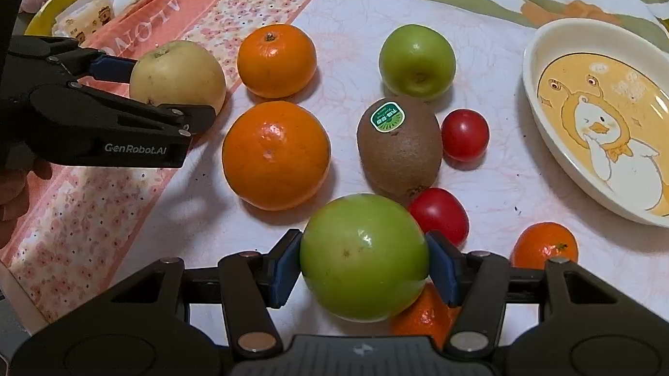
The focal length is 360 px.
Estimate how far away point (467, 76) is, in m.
0.270
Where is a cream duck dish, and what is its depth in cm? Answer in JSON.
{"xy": [573, 163], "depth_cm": 18.1}
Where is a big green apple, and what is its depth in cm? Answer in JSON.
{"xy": [364, 258], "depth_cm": 11.0}
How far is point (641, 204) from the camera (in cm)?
19.3
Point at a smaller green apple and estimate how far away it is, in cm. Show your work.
Pixel: (416, 61)
Edges: (379, 55), (456, 68)
Span in the image = √((456 − 379)² + (68 − 55)²) = 78 px
Real span ≈ 5.2 cm
Depth = focal length × real span / span in the image = 360 × 5.2 / 78 = 24.0 cm
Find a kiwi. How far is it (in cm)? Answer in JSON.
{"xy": [399, 146], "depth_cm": 19.3}
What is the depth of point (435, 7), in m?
0.324
